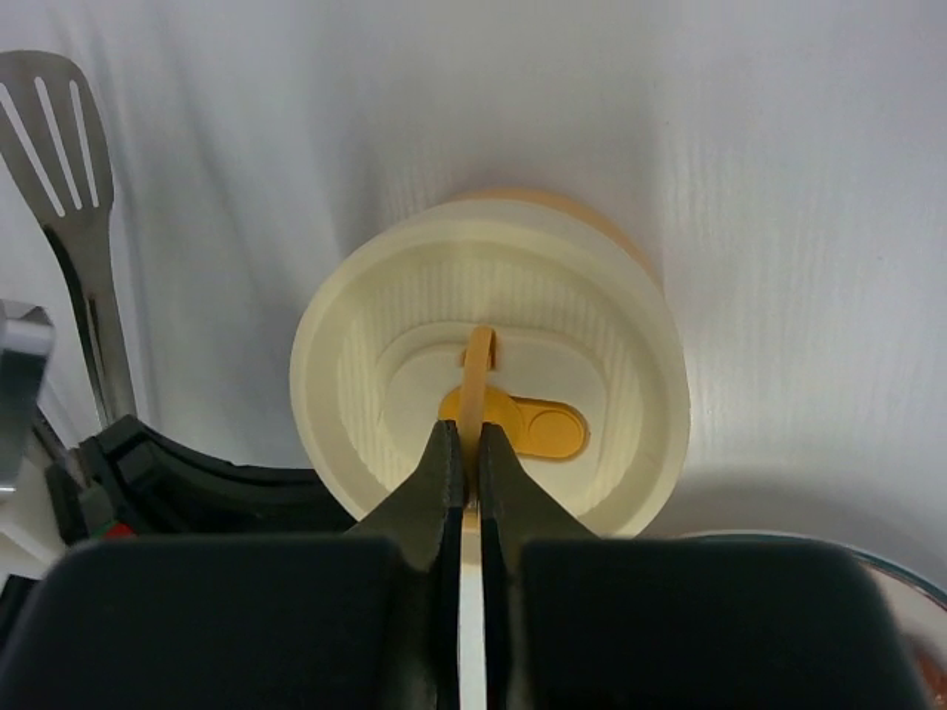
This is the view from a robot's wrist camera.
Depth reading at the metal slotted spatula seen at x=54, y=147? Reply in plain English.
In this image, the depth of the metal slotted spatula seen at x=54, y=147 is roughly 20.4 cm.
